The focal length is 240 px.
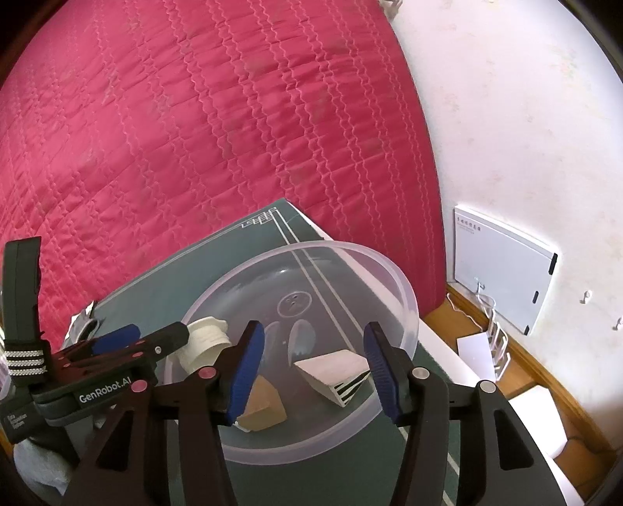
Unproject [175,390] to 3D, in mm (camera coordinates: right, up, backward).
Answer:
(-48, -45, -66)

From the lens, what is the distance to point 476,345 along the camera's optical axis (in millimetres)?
721

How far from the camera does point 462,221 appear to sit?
2.233 feet

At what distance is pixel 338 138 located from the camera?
1.792 feet

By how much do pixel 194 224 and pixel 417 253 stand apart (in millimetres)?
705

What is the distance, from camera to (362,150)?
0.575 metres

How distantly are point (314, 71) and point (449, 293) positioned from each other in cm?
98.0

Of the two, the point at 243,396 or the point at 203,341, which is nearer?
the point at 243,396

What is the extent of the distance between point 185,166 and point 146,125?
15.3 centimetres

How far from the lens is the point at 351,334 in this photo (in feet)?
0.631

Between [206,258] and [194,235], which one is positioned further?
[194,235]

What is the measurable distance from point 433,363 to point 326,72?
2.076 ft

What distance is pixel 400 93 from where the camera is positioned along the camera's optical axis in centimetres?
52.8

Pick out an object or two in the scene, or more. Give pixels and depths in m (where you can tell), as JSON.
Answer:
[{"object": "clear plastic bowl", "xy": [397, 280]}, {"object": "striped wedge", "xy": [335, 370], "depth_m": 0.140}, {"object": "tan wedge", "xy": [265, 409], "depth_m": 0.131}, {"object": "white wall box", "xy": [506, 265], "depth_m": 0.551}]

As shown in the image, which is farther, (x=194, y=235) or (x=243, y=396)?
(x=194, y=235)

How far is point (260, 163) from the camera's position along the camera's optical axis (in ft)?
1.715

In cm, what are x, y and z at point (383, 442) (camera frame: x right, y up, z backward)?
(4.4, -11.1, -11.3)

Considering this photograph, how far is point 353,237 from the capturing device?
26.18 inches
